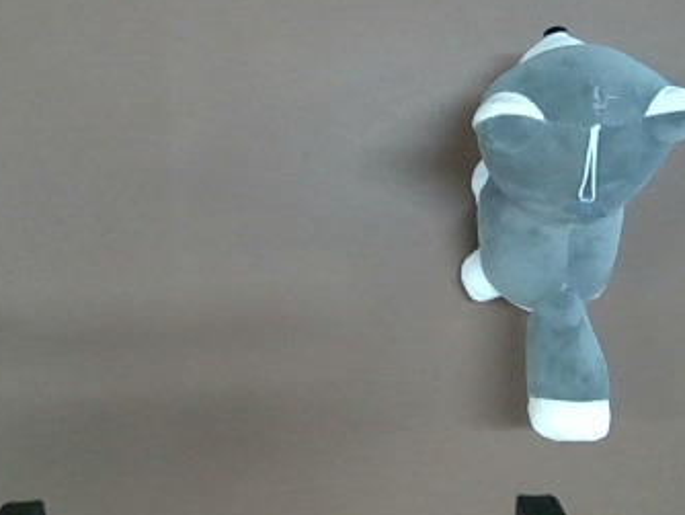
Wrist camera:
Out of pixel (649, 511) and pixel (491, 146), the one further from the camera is pixel (649, 511).
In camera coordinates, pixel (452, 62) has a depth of 24.0in.
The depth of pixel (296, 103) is 24.1in.
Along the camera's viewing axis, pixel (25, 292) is 24.6in out.
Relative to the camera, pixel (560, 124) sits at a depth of 18.2in.
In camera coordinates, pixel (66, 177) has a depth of 24.3in.
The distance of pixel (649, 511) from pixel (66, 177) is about 20.9in.
